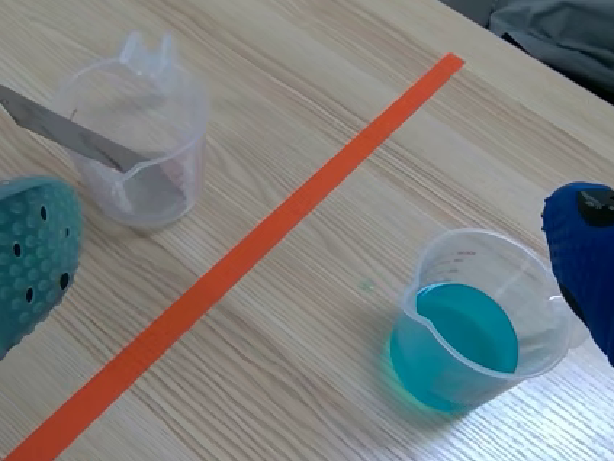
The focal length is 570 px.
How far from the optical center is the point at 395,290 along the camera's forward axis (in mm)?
404

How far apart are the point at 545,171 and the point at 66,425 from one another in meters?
0.400

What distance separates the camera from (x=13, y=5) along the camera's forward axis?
1.657 feet

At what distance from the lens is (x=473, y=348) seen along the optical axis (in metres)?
0.357

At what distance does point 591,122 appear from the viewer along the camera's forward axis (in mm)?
513

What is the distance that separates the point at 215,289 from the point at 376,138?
186 mm

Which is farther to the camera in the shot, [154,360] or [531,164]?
[531,164]

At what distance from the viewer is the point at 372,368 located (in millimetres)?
373

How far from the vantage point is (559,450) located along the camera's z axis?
0.357 m

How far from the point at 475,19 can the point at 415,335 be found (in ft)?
3.189

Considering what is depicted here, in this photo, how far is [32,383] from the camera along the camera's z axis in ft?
1.150

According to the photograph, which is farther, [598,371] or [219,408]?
[598,371]

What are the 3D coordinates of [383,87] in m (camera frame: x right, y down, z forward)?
(0.070, -0.130, 0.505)

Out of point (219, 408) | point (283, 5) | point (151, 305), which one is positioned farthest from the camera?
point (283, 5)

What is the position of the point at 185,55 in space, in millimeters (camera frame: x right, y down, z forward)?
(-106, -153, 498)

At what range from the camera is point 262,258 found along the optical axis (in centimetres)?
40.6

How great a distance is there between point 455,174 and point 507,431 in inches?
8.00

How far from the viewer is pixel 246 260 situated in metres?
0.405

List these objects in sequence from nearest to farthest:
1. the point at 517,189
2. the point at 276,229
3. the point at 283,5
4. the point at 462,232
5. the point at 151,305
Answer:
the point at 462,232 → the point at 151,305 → the point at 276,229 → the point at 517,189 → the point at 283,5

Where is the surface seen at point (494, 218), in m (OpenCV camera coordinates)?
(0.150, -0.010, 0.445)

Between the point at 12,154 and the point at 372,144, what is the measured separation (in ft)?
0.887

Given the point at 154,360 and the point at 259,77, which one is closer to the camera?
the point at 154,360

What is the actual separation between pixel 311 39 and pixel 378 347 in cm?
29.9
